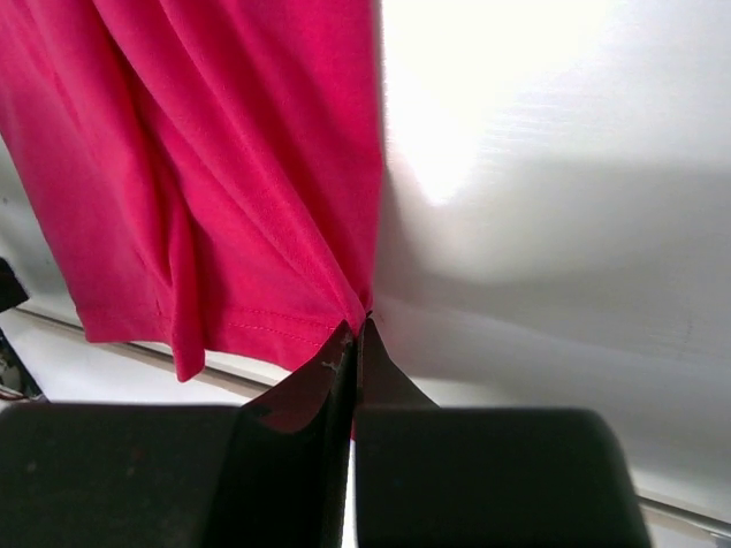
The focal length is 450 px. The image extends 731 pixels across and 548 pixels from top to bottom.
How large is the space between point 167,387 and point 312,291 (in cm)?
16.7

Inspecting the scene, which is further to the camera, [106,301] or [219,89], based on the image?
[106,301]

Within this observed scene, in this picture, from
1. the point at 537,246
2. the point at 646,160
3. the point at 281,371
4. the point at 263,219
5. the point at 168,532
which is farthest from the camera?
the point at 281,371

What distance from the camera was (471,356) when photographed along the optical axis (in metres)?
0.16

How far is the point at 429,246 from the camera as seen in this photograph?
14.8cm

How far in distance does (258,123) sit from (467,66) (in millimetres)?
66

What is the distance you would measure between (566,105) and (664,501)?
0.15 metres

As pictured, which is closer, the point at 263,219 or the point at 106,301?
the point at 263,219

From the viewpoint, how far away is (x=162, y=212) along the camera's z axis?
7.11 inches

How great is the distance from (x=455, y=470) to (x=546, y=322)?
12.6 centimetres

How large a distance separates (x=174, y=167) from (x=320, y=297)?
0.07 metres

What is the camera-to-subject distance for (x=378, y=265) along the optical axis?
0.529 ft

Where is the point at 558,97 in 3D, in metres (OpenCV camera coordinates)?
(0.049, -0.045, 0.110)

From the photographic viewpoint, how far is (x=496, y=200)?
13.1 cm

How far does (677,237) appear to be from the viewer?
0.374 ft

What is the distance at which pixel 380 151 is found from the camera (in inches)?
5.25

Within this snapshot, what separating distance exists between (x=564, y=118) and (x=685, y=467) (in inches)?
5.06

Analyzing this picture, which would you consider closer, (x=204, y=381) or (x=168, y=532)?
(x=168, y=532)

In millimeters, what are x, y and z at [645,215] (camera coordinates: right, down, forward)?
(74, -15, 115)

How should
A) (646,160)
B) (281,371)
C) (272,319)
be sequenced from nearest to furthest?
(646,160), (272,319), (281,371)

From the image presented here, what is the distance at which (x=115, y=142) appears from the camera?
0.543 feet

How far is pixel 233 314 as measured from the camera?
0.19m

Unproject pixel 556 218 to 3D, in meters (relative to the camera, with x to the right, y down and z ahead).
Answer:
(0.055, -0.016, 0.125)
